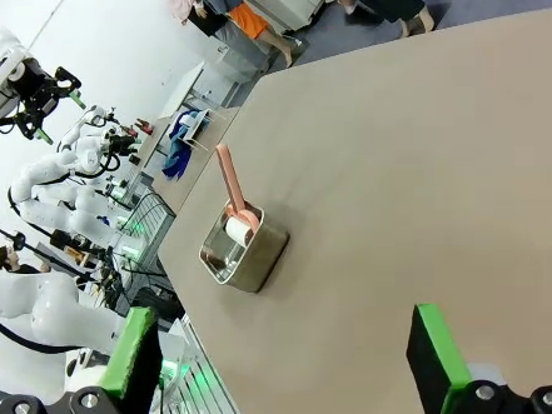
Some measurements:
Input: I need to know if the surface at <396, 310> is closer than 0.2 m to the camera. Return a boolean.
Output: False
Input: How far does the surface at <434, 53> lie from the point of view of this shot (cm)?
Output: 58.5
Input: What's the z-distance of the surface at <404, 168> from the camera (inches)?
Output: 20.5
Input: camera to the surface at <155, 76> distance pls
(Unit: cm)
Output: 442.0
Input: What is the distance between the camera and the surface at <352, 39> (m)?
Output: 3.235
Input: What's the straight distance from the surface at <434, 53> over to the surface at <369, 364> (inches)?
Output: 16.8
